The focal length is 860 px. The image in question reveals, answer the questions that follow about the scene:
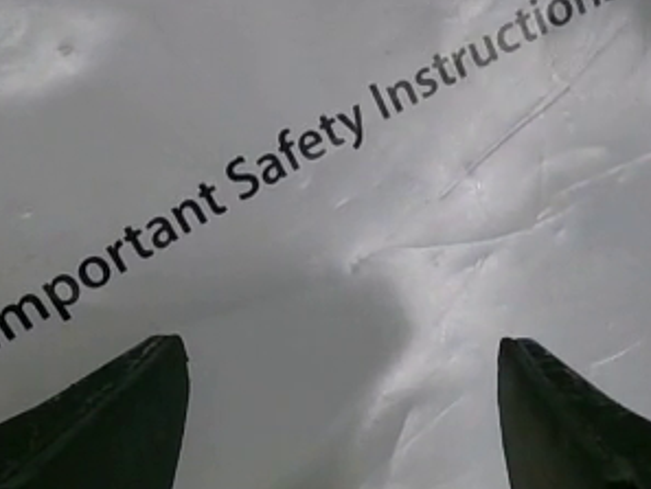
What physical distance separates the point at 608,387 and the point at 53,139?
132mm

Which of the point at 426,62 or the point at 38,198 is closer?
the point at 38,198

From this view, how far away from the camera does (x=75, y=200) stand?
0.15 m

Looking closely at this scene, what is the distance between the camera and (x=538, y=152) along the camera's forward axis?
18.8 cm

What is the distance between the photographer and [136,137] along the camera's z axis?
155mm

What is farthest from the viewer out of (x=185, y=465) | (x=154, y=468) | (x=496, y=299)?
(x=496, y=299)

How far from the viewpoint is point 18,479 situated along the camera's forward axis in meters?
0.09

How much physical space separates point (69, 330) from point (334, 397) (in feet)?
0.17

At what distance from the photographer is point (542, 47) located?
0.19 metres

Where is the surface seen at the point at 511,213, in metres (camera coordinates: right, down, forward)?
(0.041, -0.007, 0.186)

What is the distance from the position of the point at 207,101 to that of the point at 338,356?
0.06 metres

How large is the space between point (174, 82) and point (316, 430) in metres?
0.07

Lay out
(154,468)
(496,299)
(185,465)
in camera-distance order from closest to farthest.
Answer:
(154,468)
(185,465)
(496,299)

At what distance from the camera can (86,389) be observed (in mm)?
118

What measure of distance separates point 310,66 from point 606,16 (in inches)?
2.95

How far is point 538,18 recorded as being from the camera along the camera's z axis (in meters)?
0.19

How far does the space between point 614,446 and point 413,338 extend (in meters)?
0.09

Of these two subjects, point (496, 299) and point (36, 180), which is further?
point (496, 299)

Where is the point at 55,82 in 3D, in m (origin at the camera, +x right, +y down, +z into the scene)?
(-0.046, -0.028, 0.150)

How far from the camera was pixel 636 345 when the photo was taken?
0.20 metres

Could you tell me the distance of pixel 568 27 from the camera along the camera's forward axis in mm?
191

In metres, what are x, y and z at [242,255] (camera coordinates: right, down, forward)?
(-0.016, 0.002, 0.163)

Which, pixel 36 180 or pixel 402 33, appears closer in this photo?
pixel 36 180
